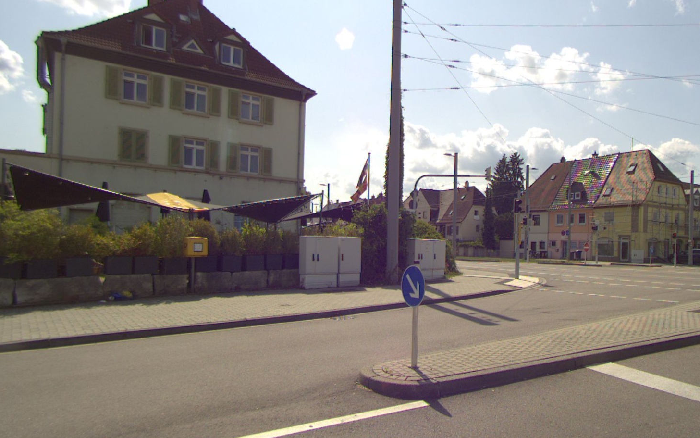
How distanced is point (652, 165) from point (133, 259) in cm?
5636

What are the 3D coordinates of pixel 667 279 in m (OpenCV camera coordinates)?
(11.77, 2.14, 16.58)

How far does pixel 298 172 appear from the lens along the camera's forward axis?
30483 mm

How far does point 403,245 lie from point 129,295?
936 centimetres

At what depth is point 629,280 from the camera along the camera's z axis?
658 inches

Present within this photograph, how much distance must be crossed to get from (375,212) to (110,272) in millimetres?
8101

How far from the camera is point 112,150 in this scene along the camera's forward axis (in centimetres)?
2574

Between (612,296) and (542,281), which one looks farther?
(542,281)

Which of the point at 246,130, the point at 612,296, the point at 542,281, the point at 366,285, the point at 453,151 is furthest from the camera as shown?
the point at 453,151

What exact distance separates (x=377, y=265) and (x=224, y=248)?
5.44m

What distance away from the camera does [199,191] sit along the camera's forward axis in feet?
90.7

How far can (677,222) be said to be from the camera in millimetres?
52495

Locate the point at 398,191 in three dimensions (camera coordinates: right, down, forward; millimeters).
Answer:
(1932, -1032, 18625)

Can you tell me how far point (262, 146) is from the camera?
96.4ft

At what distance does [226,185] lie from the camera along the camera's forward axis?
93.0 feet

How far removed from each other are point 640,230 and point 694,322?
161 feet

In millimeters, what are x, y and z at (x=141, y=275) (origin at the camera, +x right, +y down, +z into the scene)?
(-4975, 1312, 11769)

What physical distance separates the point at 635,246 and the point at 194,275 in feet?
161

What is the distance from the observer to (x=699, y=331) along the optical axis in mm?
6650

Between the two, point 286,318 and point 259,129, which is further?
point 259,129

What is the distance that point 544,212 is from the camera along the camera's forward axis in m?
59.9

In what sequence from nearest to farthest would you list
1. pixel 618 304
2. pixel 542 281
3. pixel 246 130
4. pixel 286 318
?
pixel 286 318 → pixel 618 304 → pixel 542 281 → pixel 246 130

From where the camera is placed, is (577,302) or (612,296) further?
(612,296)
